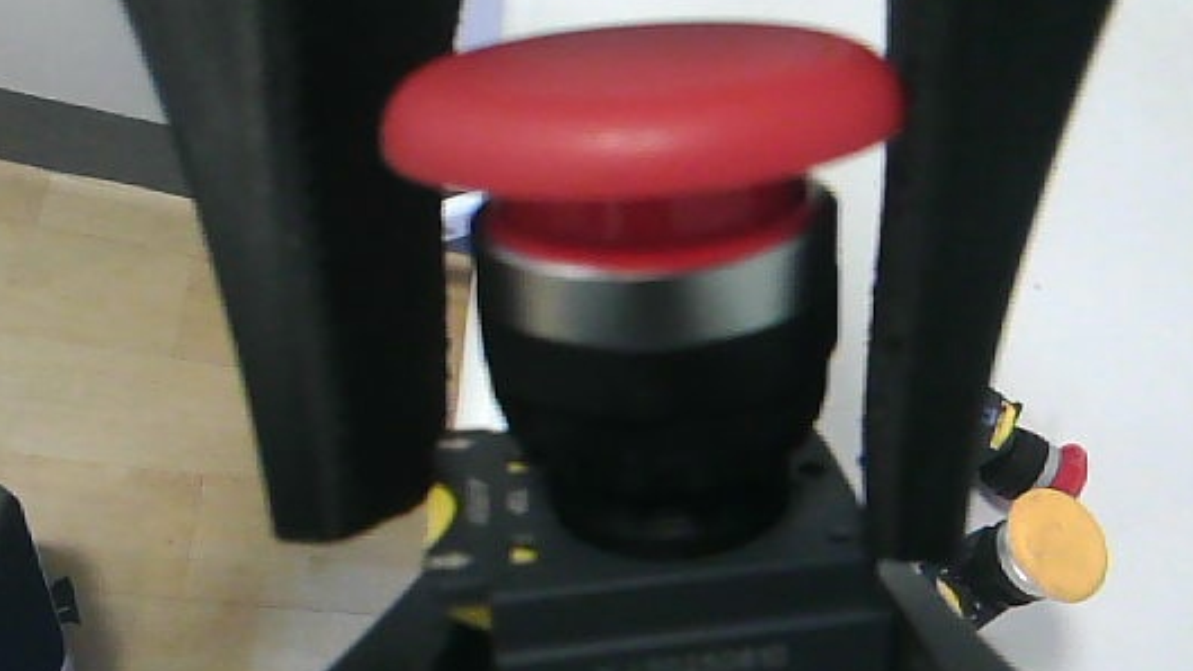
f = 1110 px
What is the distance between the camera and the yellow button at (1056, 537)? Answer: ~39.8 cm.
How wide is the yellow button at (1056, 537), so I know how far to open the claw? Answer: ~4.1 cm.
